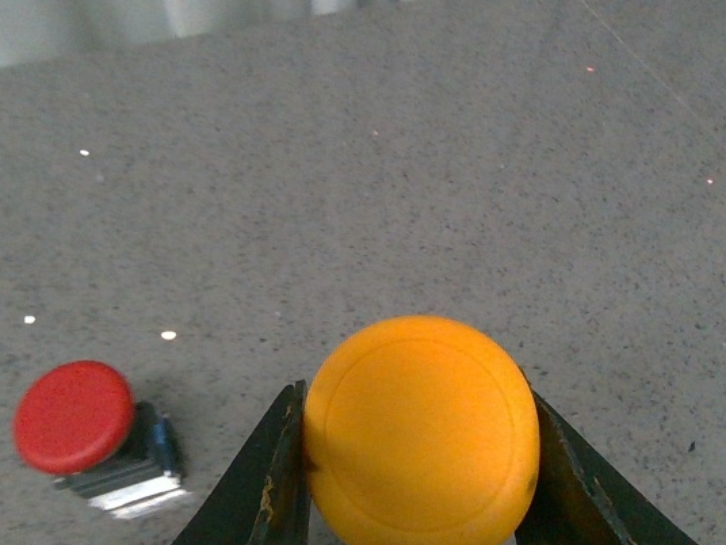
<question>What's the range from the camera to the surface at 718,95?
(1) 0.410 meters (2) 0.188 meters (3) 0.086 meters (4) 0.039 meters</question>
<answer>1</answer>
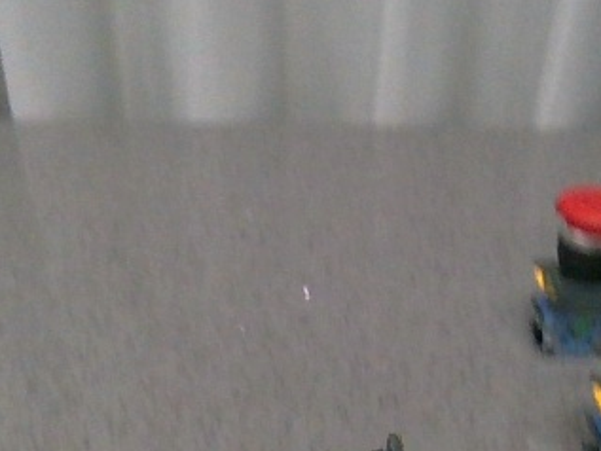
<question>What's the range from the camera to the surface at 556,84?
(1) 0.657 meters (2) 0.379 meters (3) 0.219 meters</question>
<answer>1</answer>
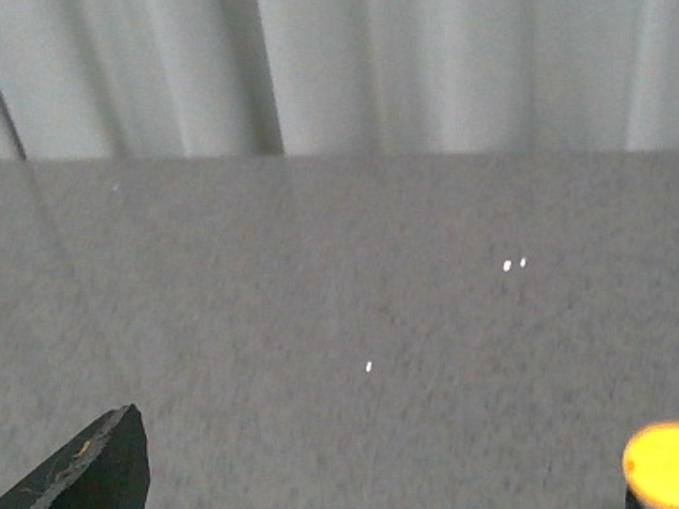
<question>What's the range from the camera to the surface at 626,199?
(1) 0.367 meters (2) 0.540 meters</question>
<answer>2</answer>
